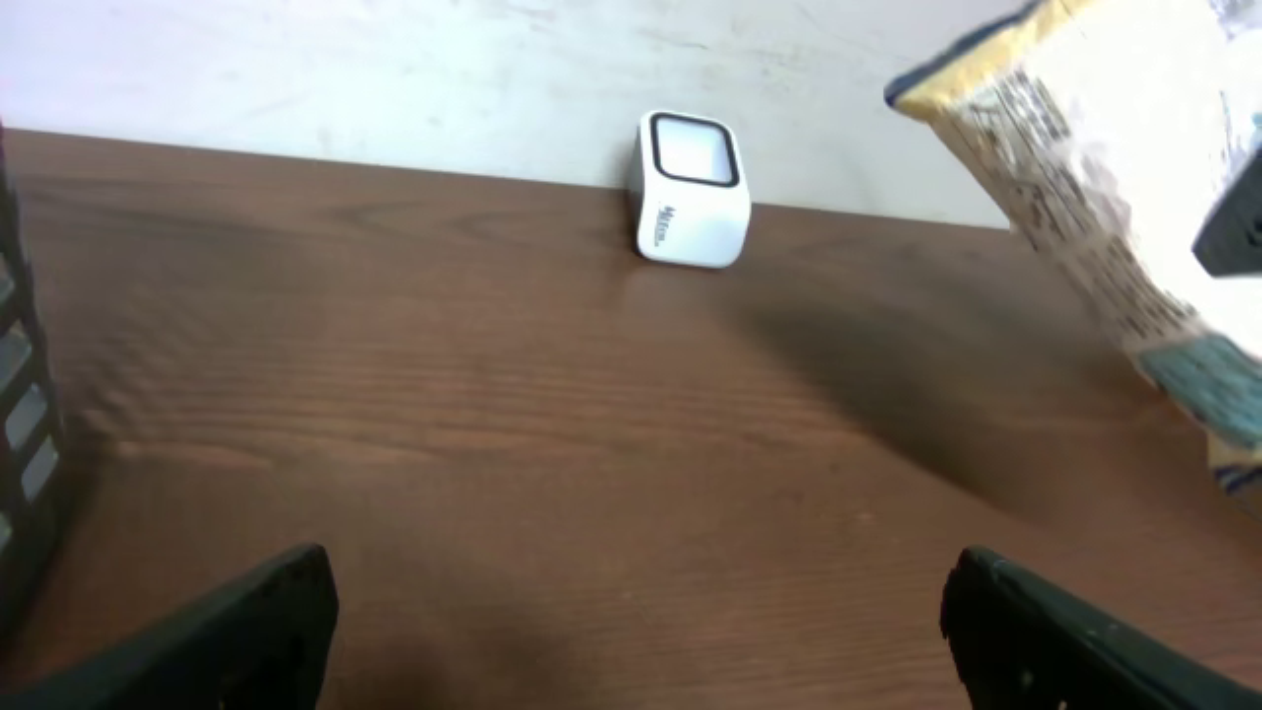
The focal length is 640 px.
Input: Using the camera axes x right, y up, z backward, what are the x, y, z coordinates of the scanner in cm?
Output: (4.3, 12.7, -49.1)
